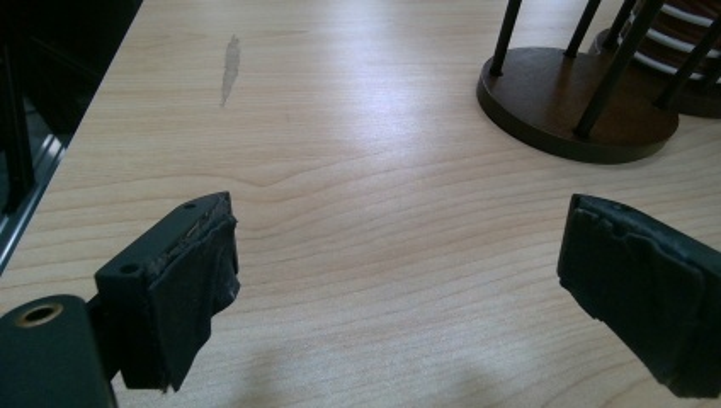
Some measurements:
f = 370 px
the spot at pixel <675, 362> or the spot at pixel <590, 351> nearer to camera The spot at pixel <675, 362>.
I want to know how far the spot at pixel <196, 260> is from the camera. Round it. 7 cm.
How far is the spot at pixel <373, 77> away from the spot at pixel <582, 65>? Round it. 14 cm.
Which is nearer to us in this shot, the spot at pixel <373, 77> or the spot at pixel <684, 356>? The spot at pixel <684, 356>.
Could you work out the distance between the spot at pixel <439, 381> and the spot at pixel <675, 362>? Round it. 6 cm.
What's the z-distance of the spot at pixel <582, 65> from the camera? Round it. 24 cm.
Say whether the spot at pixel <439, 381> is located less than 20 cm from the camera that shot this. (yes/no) Yes.
